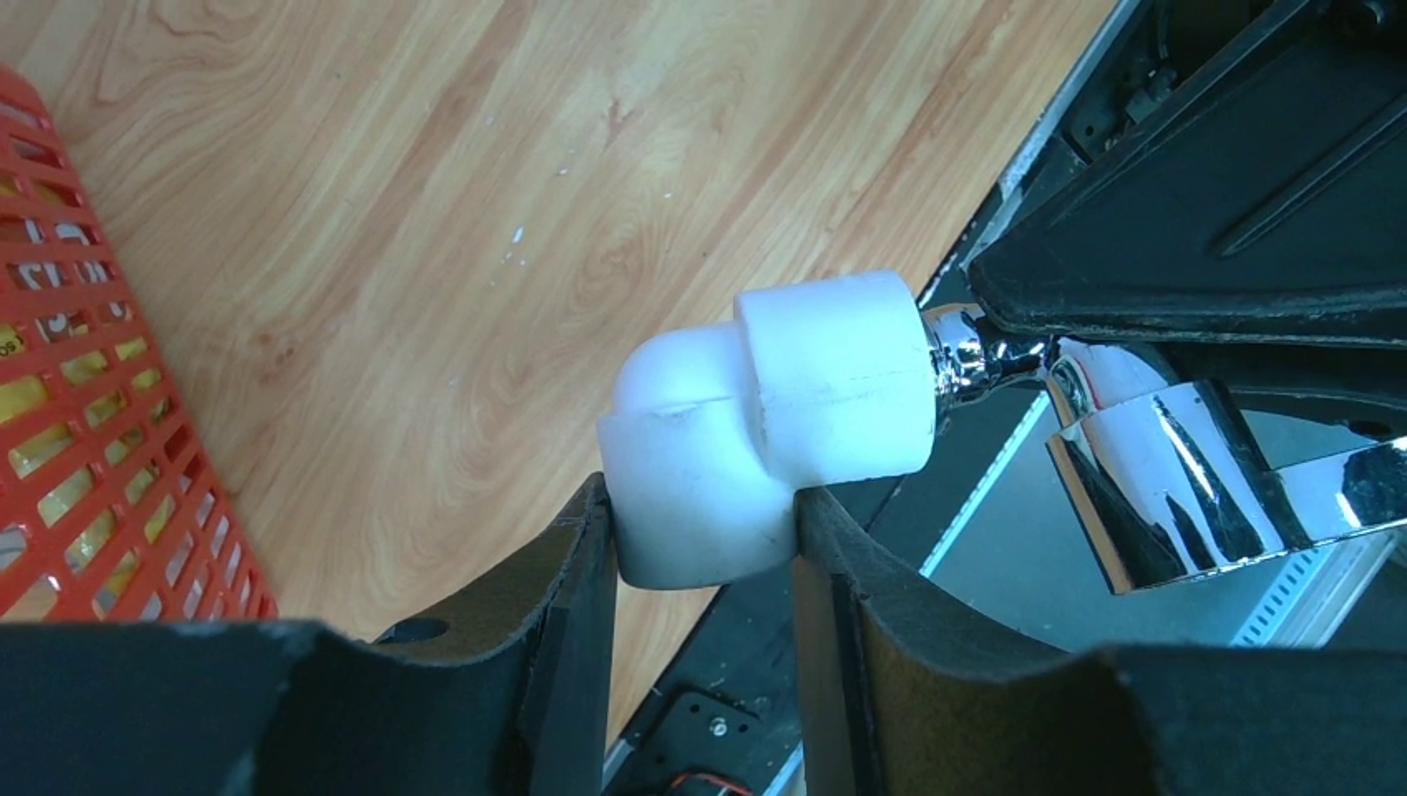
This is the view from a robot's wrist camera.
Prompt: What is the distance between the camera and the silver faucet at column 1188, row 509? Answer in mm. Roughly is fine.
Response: 106

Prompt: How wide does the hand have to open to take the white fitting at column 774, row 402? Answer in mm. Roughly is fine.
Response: 57

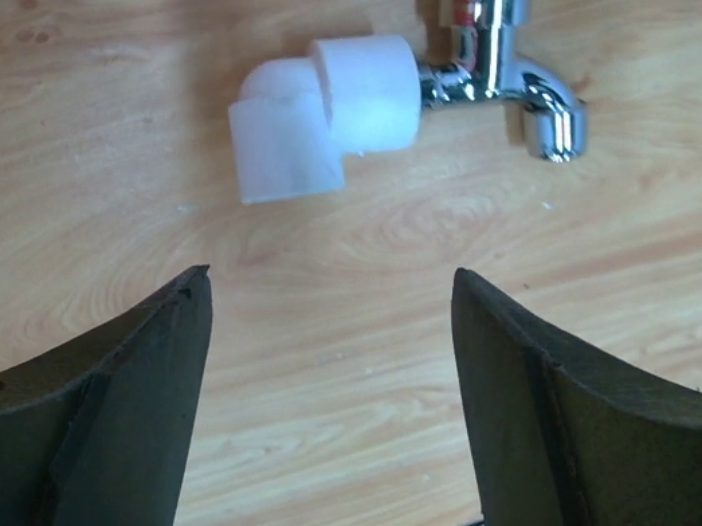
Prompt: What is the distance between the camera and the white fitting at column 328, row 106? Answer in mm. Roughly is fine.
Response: 174

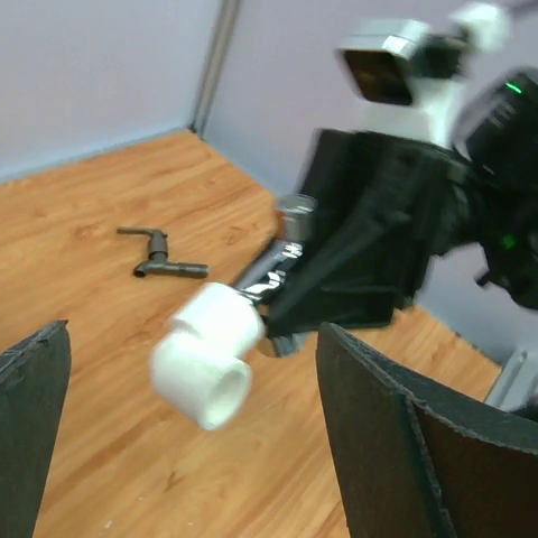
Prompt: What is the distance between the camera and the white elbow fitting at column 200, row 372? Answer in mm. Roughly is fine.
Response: 203

